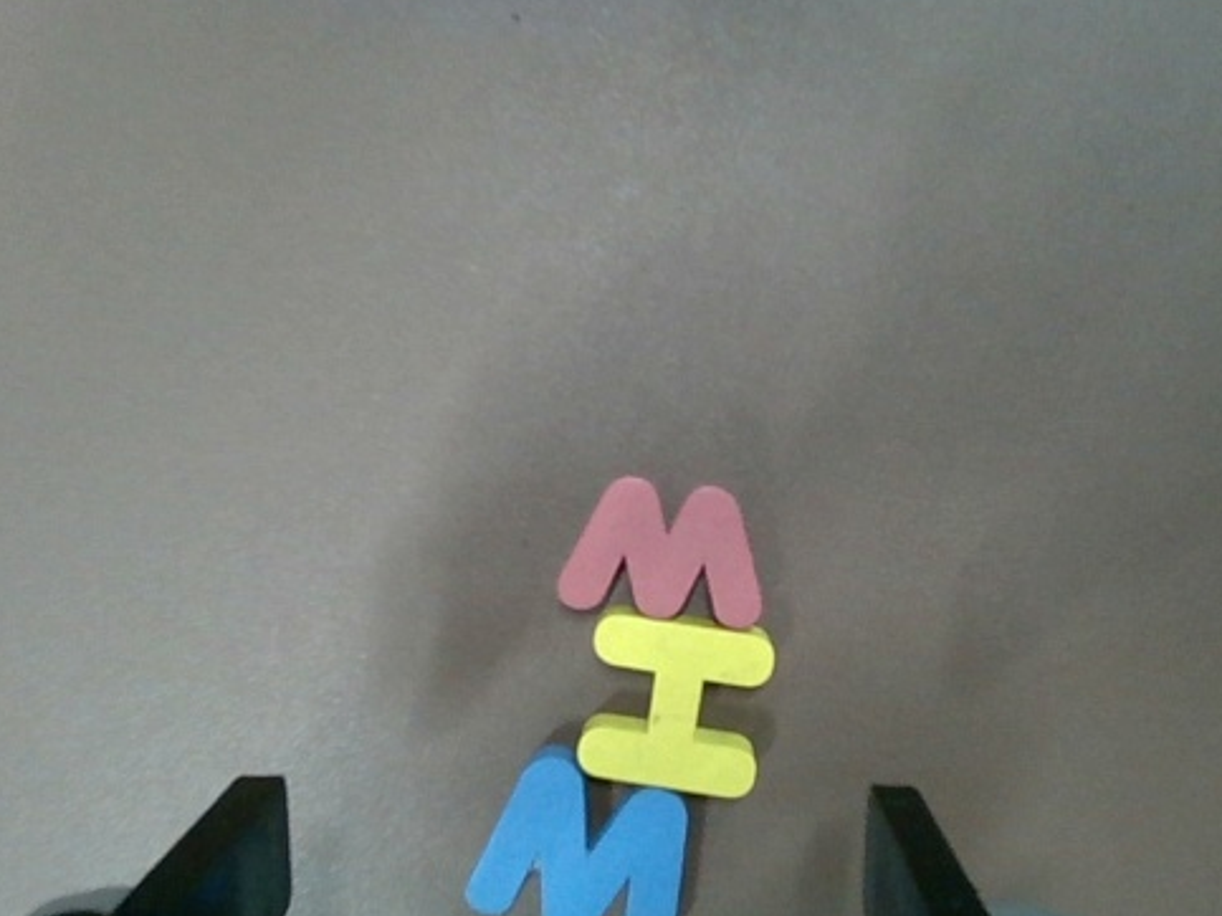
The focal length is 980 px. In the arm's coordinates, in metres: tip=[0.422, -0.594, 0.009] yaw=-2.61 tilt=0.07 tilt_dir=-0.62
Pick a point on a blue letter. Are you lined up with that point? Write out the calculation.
Blue letter: pixel (540, 833)
Where the gripper would land: (583, 814)
Offset right in the picture ≈ -0.008 m
Offset up in the picture ≈ -0.003 m
Picture right, in the arm's axes = (cos(yaw), sin(yaw)) = (cos(-2.61), sin(-2.61)) = (-0.862, -0.507)
Picture up, in the arm's axes = (-sin(yaw), cos(yaw)) = (0.507, -0.862)
Move = offset right * picture right + offset up * picture up = -0.008 * (-0.862, -0.507) + (-0.003) * (0.507, -0.862) = (0.005, 0.007) m
New position = tip + move = (0.422, -0.594) + (0.005, 0.007) = (0.427, -0.587) m
Distance to move = sqrt(0.005^2 + 0.007^2) = 0.009 m
Lined up (within 0.02 m)? 0.009 < 0.02, so yes
